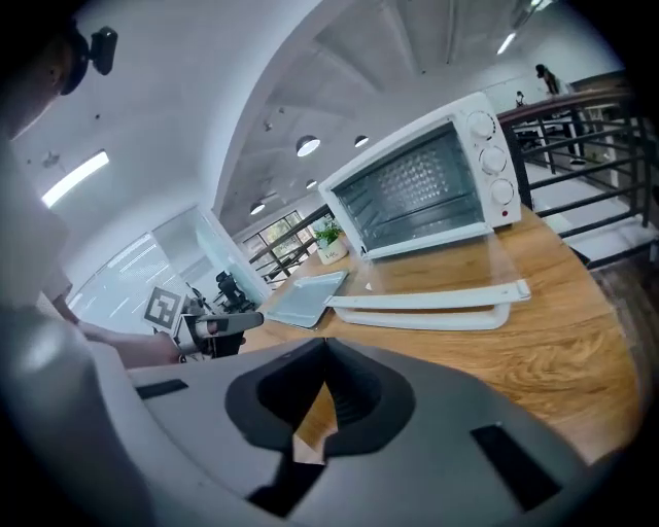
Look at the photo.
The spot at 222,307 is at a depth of 318 centimeters.
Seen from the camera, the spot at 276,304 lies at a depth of 64 centimeters.
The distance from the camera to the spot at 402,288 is 31 centimeters.
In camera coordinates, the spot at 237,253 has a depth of 275 centimeters.
